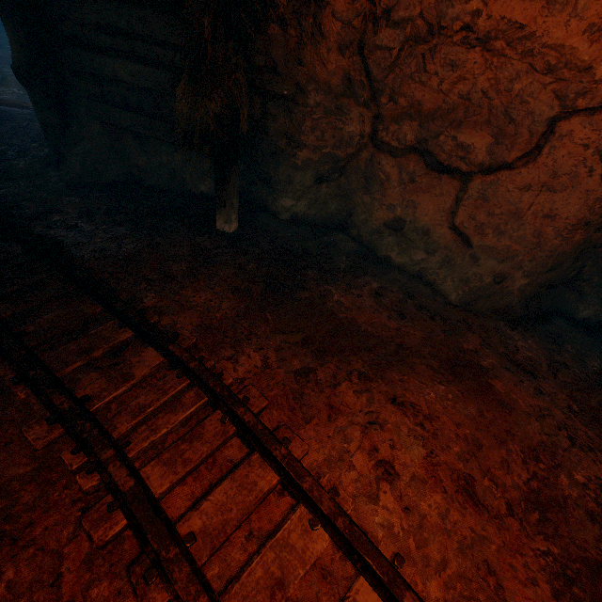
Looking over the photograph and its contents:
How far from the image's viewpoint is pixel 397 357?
9.17ft

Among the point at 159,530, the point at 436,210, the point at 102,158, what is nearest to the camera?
the point at 159,530

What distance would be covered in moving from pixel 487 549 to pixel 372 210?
347 cm

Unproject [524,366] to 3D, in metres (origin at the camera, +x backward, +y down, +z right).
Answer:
(-3.00, 0.65, 2.22)

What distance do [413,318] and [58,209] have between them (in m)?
4.53

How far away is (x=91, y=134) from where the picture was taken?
4.14m

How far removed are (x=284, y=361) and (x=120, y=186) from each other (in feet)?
12.5

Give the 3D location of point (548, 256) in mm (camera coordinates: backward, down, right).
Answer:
(-3154, -468, 2597)

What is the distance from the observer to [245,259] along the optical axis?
140 inches

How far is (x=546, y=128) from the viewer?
2.76 meters

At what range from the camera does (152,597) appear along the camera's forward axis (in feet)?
4.57

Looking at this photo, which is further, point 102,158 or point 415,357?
point 102,158

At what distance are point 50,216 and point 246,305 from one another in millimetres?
2760

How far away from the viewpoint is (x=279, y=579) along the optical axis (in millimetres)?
1511

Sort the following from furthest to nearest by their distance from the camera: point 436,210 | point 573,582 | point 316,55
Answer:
1. point 436,210
2. point 316,55
3. point 573,582

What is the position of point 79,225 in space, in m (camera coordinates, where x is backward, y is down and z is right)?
(-3.61, -0.91, -2.66)

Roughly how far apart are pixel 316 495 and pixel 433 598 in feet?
2.46

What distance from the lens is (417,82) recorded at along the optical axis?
301 centimetres

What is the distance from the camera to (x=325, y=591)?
1555 millimetres

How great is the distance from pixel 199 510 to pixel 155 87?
4.30 metres

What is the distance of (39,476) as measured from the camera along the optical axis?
1716 mm

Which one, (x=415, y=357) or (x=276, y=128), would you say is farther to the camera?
(x=276, y=128)

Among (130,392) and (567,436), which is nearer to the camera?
(130,392)
